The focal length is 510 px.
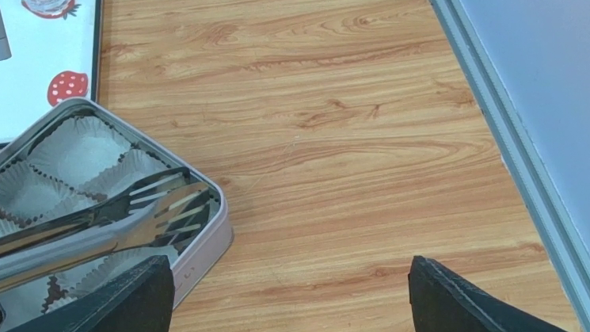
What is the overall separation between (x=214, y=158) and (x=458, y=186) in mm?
226

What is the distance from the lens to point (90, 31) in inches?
22.19

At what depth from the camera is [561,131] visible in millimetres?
512

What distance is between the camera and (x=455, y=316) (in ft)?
0.34

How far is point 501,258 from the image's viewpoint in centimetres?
42.8

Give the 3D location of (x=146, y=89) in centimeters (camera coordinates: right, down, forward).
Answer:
(-15.1, -7.7, 52.6)

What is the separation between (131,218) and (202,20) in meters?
0.28

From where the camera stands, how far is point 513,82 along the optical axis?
59.0 centimetres

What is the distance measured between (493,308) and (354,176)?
1.229ft

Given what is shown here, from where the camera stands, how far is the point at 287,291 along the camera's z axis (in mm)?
408

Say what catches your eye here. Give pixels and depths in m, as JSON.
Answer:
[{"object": "tin", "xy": [203, 251], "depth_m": 0.386}]

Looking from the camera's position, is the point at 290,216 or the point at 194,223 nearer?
the point at 194,223

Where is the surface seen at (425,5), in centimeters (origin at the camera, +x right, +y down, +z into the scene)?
(15.1, -18.4, 60.7)

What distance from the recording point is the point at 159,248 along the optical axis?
39.4 centimetres

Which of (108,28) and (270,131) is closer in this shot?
(270,131)

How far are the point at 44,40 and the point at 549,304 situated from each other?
1.825 ft

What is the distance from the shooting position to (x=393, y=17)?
596 millimetres

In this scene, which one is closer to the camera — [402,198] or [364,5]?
[402,198]
